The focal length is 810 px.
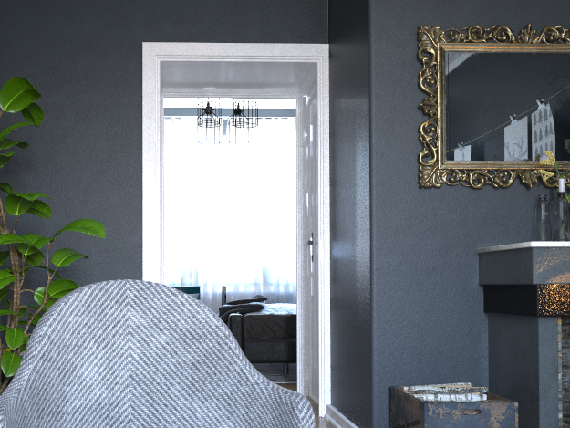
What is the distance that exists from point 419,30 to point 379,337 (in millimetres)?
1460

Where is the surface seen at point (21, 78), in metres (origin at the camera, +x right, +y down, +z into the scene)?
(-1.20, -0.61, 3.64)

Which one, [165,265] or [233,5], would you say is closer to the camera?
[233,5]

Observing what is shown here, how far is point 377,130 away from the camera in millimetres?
3926

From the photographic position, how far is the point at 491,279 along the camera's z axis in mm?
3767

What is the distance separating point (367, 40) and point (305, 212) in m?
2.10

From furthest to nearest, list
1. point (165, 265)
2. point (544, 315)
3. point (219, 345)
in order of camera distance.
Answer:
point (165, 265), point (544, 315), point (219, 345)

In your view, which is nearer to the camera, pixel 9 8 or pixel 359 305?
pixel 359 305

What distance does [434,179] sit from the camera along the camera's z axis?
391 cm

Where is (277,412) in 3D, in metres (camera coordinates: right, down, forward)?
(-0.01, 0.41, 1.66)

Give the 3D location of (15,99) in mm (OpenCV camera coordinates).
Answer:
(-1249, -535, 3714)

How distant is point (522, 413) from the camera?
3.50 meters

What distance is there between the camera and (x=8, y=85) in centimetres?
368

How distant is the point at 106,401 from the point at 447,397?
2041mm

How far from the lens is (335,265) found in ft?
15.7

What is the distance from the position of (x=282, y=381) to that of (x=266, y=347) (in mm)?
315

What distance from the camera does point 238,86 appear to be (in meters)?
5.88

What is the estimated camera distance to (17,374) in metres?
1.57

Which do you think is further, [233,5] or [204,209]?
[204,209]

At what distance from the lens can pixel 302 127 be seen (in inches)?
236

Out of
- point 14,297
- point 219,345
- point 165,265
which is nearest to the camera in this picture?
point 219,345

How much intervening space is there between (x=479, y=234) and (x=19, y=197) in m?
2.17

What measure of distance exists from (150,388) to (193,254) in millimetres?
7657
